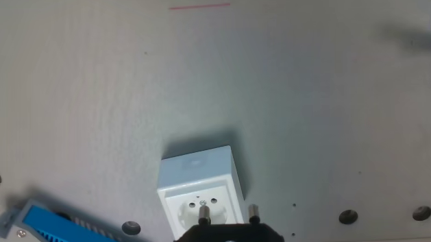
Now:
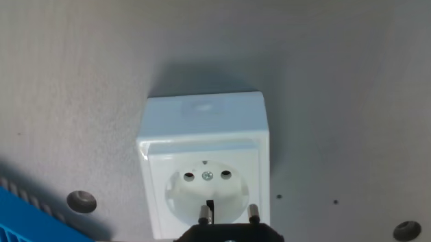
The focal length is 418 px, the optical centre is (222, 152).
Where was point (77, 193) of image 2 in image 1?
[128, 223]
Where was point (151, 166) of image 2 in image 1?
[167, 203]
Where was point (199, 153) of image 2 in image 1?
[193, 192]
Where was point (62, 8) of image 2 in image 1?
[105, 120]
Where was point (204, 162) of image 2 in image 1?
[197, 197]
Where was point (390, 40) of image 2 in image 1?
[299, 105]
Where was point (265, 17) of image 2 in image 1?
[221, 105]
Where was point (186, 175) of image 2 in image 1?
[190, 204]
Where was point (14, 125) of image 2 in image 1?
[85, 187]
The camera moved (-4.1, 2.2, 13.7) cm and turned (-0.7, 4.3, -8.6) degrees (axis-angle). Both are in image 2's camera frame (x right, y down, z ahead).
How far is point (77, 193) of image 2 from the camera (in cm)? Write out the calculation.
Same point in image 1: (128, 223)
Lens distortion: small
Corrected for the turn = (128, 223) rotated by (0.7, -4.3, 8.6) degrees = (85, 202)
Shift in y = 202 - 193 = 9 px, too small to triangulate
Depth ~ 25.7 cm
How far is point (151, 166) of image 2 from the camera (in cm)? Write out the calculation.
Same point in image 1: (167, 203)
Lens distortion: small
Corrected for the turn = (167, 203) rotated by (0.7, -4.3, 8.6) degrees = (128, 187)
Shift in x = 128 - 151 = -23 px
Pixels from centre = 128 - 222 = -94 px
Depth = (focal length * move right - pixels from centre * move ahead) / shift = (418 * (-4.1) - (-94) * 13.7) / (-23) = (-1713.8 - (-1287.8)) / (-23) = -426 / (-23) = 18.5 cm
